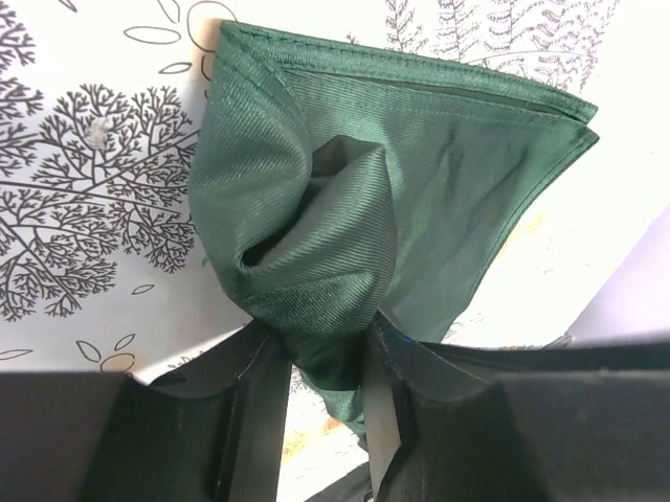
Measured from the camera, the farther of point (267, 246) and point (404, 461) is point (267, 246).
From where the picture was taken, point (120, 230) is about 10 cm away.
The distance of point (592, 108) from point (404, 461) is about 21 cm.
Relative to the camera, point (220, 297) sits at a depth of 13 cm.
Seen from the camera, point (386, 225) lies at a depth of 12 cm.
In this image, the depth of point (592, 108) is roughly 20 cm.
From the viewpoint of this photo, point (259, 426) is 8 cm away.
